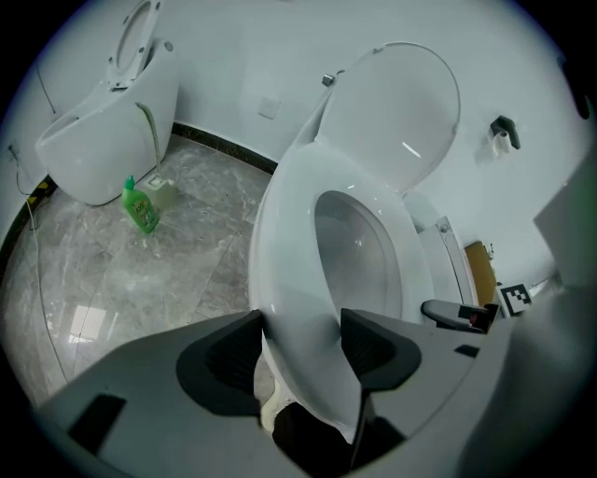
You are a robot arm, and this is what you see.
The spot at (301,108) appears at a camera distance of 0.49 m.
The distance between the camera and the spot at (339,111) comes out to 0.25 m.
From the viewpoint of this photo, the spot at (361,135) is 0.29 m away.
The 3D distance between the spot at (395,168) and the spot at (361,135) comes to 0.13 m.
Looking through the camera, the spot at (171,189) is about 0.45 m away.
The spot at (170,254) sits 0.39 m from the camera.
As the crow flies, the spot at (301,108) to the spot at (170,254) is 0.79 m.
